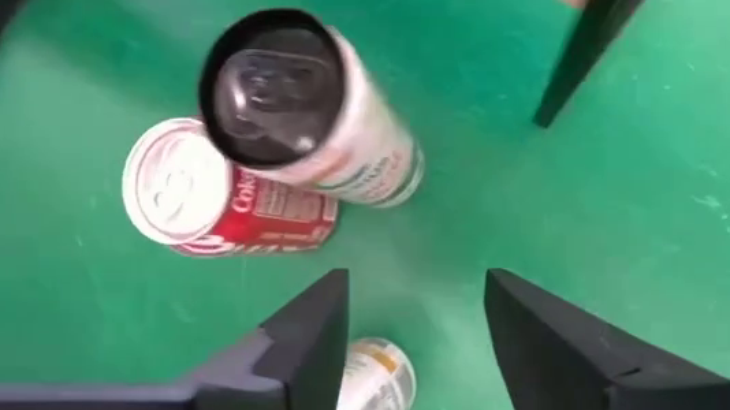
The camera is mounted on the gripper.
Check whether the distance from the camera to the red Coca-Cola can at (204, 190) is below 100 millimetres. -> no
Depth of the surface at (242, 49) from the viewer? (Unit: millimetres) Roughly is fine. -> ~159 millimetres
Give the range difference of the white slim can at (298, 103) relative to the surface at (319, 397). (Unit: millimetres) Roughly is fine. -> ~77 millimetres
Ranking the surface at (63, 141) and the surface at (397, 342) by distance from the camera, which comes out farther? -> the surface at (63, 141)
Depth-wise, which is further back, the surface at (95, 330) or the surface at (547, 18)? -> the surface at (95, 330)
